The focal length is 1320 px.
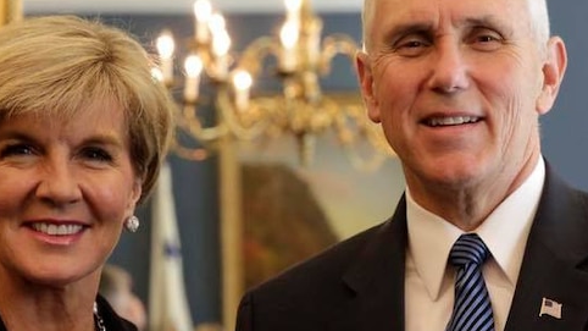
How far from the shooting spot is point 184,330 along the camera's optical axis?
10.1 feet

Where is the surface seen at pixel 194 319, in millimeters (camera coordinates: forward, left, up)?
(3089, 233, -359)

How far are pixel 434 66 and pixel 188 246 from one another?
1.38 m

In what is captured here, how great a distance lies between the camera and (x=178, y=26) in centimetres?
324

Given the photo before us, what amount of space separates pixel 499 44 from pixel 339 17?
47.4 inches

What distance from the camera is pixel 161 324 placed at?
10.0 feet

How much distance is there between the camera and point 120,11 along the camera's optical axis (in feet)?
10.2

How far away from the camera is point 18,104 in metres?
1.95

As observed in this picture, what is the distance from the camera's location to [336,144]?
10.8 feet

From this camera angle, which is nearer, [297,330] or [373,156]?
[297,330]

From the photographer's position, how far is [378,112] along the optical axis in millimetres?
2071

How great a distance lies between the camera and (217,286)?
3.18 meters

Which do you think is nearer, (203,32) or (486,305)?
(486,305)

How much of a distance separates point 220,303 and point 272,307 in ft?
3.35

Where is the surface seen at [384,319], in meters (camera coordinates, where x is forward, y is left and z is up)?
(2.01, -0.14, -0.23)

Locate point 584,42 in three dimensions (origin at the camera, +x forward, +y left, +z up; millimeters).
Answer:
(2780, -609, 258)

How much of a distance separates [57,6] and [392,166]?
2.82 ft

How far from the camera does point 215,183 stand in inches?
129

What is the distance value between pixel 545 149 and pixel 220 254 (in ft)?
2.90

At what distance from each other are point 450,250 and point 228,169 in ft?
4.45

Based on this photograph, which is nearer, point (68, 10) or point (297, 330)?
point (297, 330)
